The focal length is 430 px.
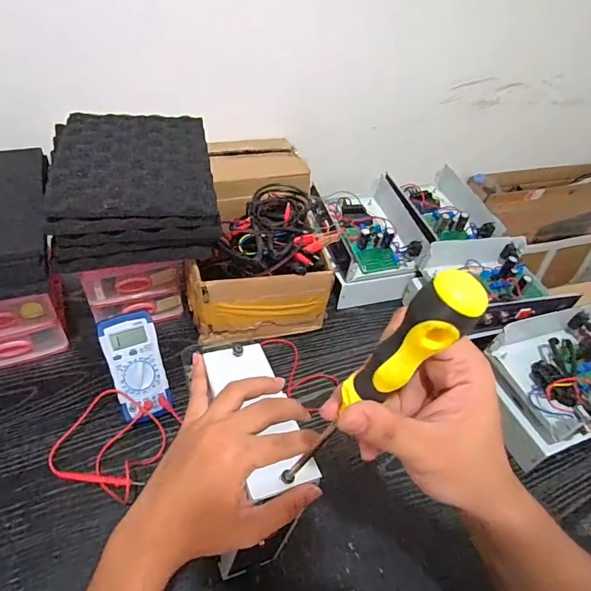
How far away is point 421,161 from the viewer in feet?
3.956

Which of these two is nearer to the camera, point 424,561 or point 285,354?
point 424,561

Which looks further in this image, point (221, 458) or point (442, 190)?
point (442, 190)

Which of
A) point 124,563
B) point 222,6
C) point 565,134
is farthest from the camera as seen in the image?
point 565,134

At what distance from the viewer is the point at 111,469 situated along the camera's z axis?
530 millimetres

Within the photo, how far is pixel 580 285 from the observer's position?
0.969 metres

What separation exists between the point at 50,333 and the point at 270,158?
2.275 ft

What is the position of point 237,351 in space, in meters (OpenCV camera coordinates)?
(-0.055, 0.053, 0.410)

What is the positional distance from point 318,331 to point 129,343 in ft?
0.963

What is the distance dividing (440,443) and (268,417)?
0.153 metres

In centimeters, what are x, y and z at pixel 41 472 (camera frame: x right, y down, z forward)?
(-30.6, 21.3, 51.9)

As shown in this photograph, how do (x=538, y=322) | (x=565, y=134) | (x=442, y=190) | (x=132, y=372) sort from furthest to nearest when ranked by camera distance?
1. (x=565, y=134)
2. (x=442, y=190)
3. (x=538, y=322)
4. (x=132, y=372)

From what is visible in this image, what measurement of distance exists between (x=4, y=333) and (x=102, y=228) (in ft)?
0.718

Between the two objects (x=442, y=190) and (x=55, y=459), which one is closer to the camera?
(x=55, y=459)

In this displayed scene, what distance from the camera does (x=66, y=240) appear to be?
0.509 metres

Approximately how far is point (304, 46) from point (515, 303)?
3.300 feet

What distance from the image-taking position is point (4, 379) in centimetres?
60.0

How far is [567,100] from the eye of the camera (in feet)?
5.036

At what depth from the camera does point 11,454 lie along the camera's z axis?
52.9cm

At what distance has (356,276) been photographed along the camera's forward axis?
71.7 centimetres

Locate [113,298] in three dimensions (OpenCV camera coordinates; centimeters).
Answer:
(-26.9, 0.5, 63.4)

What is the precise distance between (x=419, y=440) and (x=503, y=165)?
1995mm

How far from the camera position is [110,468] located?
53.1 centimetres
